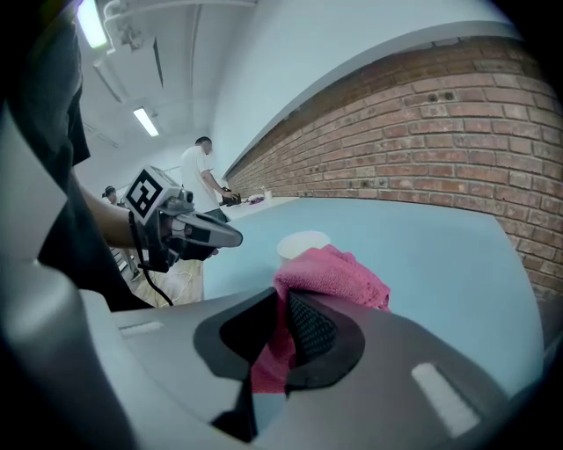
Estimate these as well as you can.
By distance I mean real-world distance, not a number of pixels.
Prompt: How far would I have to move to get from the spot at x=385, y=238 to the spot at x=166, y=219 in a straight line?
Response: 17.9 inches.

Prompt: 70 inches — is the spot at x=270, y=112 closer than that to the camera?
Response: Yes.

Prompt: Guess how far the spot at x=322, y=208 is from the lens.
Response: 25.9 inches.

